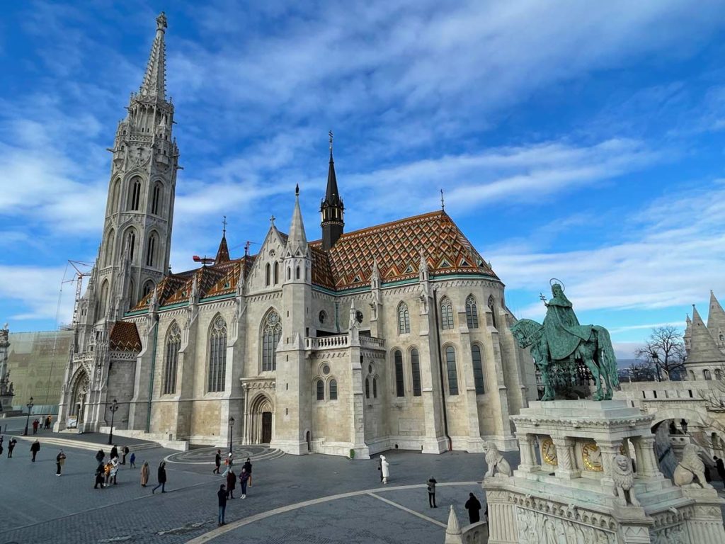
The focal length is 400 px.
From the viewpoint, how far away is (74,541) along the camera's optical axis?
11344 mm

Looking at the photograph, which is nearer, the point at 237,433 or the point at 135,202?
the point at 237,433

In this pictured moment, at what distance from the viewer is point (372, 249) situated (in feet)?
117

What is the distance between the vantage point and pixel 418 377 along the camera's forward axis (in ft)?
92.5

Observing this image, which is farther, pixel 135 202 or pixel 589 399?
pixel 135 202

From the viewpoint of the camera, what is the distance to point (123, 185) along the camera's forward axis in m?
46.0

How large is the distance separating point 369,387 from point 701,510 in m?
20.1

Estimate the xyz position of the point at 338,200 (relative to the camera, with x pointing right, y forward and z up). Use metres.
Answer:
(-2.46, 40.66, 7.25)

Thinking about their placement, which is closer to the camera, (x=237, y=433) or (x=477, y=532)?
(x=477, y=532)

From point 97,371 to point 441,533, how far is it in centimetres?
3380

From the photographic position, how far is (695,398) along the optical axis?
28.9m

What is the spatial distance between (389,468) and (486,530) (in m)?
10.9

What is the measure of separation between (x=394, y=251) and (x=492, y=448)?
25.2 metres

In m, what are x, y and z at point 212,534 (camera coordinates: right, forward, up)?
(-4.37, 11.70, -7.61)

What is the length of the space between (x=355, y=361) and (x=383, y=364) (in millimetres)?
4001

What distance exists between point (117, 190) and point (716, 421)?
191 ft

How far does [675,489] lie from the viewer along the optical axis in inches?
323

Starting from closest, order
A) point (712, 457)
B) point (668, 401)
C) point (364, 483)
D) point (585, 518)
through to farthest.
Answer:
point (585, 518)
point (364, 483)
point (712, 457)
point (668, 401)

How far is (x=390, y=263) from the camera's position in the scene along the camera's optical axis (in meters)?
33.3

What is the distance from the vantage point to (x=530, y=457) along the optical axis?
373 inches

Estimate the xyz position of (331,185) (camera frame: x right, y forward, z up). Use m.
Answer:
(-3.12, 40.78, 8.78)

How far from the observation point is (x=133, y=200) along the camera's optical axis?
46.5m

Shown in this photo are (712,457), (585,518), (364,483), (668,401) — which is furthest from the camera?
(668,401)
